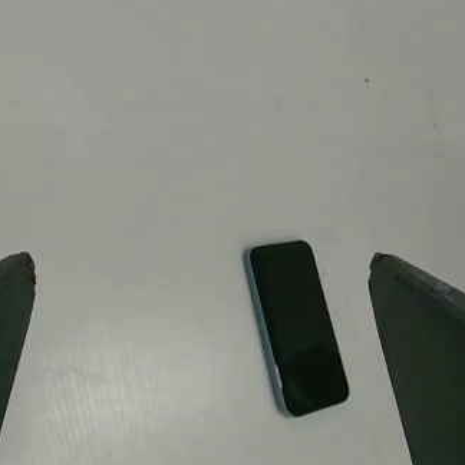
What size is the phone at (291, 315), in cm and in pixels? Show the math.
Physical size ≈ 14.5 cm
Edges: (273, 244), (317, 410)
Apparent size = √((317 - 273)² + (410 - 244)²) = 172 px
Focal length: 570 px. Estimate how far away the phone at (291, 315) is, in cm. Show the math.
Distance from the camera = focal length × physical size / apparent size = 570 × 14.5 / 172 = 48.1 cm
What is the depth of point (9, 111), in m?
0.444
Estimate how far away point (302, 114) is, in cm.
57.3
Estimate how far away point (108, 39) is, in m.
0.502
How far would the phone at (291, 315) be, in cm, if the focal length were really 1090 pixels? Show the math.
Distance from the camera = focal length × physical size / apparent size = 1090 × 14.5 / 172 = 91.9 cm
